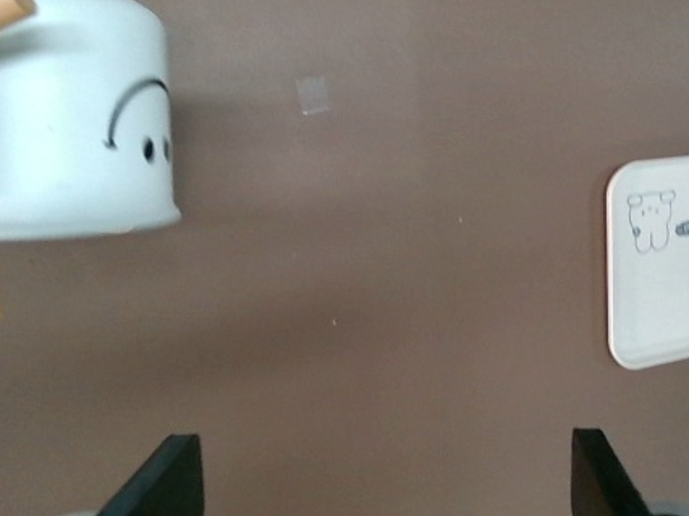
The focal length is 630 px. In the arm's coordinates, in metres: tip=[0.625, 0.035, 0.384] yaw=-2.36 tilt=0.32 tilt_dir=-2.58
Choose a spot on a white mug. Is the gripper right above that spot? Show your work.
White mug: at (39, 128)
Where the gripper would land: (277, 217)
Offset right in the picture ≈ -0.104 m
Offset up in the picture ≈ 0.083 m
Picture right, in the arm's axes = (cos(yaw), sin(yaw)) = (cos(-2.36), sin(-2.36)) = (-0.710, -0.704)
Picture up, in the arm's axes = (-sin(yaw), cos(yaw)) = (0.704, -0.710)
Move = offset right * picture right + offset up * picture up = -0.104 * (-0.710, -0.704) + 0.083 * (0.704, -0.710) = (0.132, 0.014) m
Goal = tip + move = (0.625, 0.035) + (0.132, 0.014) = (0.757, 0.049) m
Length of the move = sqrt(0.132^2 + 0.014^2) = 0.133 m
Lined up (within 0.02 m)? 0.133 >= 0.02, so no
